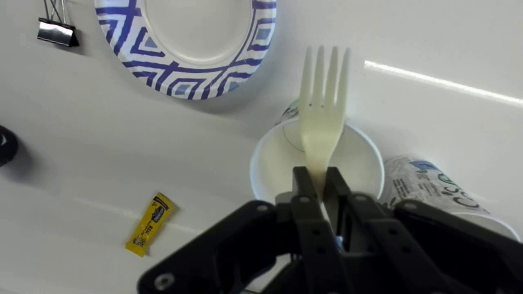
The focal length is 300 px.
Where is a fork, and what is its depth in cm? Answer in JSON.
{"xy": [322, 107], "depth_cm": 16.4}
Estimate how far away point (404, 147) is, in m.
0.297
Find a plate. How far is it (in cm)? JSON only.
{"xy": [189, 44], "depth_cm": 28.0}
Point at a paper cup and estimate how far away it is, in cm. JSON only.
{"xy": [267, 182], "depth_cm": 21.1}
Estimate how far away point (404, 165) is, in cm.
27.9
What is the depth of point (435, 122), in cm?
28.2
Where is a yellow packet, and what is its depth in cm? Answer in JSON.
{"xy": [160, 208], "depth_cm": 36.5}
